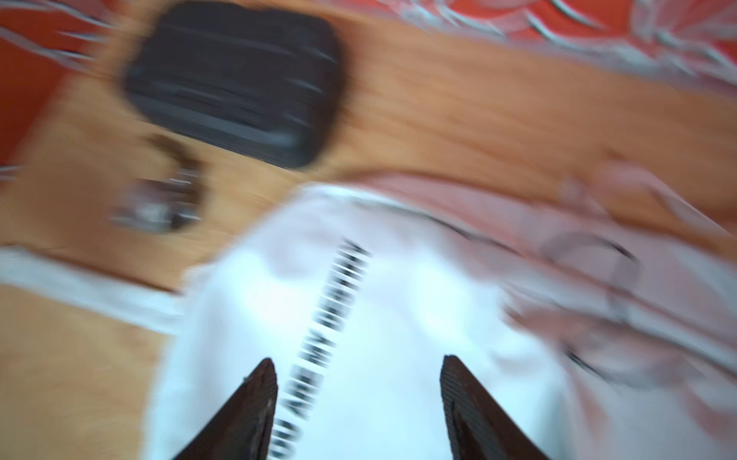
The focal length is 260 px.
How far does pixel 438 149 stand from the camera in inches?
10.90

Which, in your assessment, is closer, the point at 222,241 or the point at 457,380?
the point at 457,380

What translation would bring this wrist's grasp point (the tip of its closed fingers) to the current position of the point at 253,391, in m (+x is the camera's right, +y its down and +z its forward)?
(-0.033, -0.005, -0.019)

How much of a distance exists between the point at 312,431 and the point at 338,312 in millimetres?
88

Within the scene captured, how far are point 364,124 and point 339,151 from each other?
42 mm

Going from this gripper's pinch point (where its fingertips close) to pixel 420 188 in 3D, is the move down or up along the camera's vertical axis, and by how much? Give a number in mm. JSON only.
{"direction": "up", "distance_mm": 87}

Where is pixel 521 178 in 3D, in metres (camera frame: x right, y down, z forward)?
(0.157, -0.043, 0.253)

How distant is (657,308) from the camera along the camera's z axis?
0.208m

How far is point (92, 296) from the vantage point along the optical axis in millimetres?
315

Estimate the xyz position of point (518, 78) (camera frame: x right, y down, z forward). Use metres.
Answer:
(0.172, -0.149, 0.280)

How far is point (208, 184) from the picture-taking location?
0.323 metres

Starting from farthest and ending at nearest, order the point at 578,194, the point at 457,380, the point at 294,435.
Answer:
1. the point at 578,194
2. the point at 294,435
3. the point at 457,380

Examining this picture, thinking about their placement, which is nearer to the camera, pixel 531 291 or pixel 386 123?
pixel 531 291

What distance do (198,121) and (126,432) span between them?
308 mm

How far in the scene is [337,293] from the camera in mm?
218

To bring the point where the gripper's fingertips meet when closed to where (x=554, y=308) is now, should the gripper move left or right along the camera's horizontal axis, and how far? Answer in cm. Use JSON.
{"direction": "right", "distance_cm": 15.4}

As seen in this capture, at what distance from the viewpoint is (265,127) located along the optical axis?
242 millimetres

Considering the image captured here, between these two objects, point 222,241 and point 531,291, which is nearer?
point 531,291

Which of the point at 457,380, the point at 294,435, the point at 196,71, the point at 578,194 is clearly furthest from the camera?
the point at 196,71

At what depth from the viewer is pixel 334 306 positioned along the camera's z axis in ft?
0.713

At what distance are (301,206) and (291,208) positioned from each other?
0.010 metres

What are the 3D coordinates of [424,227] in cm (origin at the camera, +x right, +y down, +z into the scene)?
(5.5, 0.2, 22.4)

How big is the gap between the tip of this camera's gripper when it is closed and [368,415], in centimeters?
14.0

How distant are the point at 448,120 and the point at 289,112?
0.553ft

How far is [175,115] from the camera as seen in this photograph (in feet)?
0.877

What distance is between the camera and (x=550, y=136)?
10.15 inches

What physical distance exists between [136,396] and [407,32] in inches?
19.60
